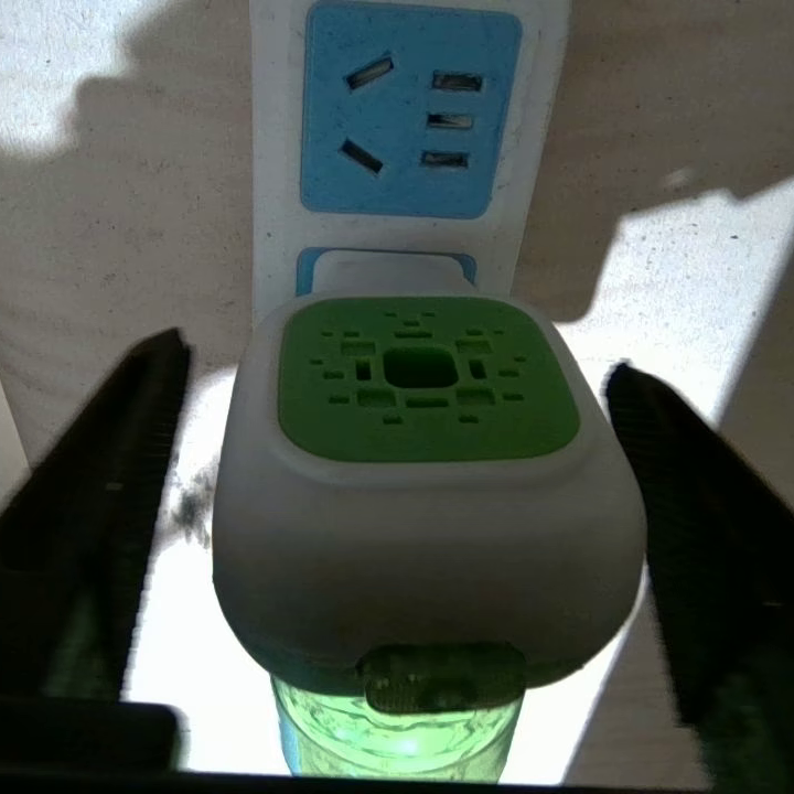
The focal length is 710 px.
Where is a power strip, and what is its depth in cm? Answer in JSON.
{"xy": [404, 86], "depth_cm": 13.1}
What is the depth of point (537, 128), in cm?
14.2
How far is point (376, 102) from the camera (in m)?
0.13
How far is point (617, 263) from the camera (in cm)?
17.0
